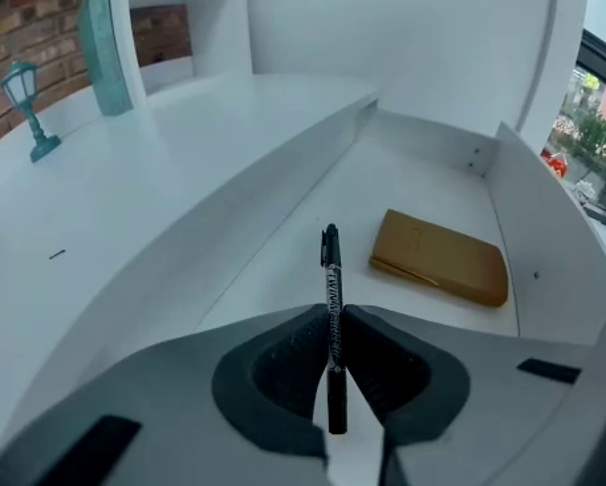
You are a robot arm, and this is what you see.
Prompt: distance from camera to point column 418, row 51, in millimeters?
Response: Its depth is about 293 mm.

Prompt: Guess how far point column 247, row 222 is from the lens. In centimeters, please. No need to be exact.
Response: It's 19 cm away.

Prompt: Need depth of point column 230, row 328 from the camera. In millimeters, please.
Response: Point column 230, row 328 sits about 81 mm away.

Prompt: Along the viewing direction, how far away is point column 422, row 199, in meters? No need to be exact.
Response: Roughly 0.25 m.

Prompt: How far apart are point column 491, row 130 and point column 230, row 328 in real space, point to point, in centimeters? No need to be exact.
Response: They're about 67 cm apart.

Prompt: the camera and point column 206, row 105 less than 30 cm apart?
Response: yes

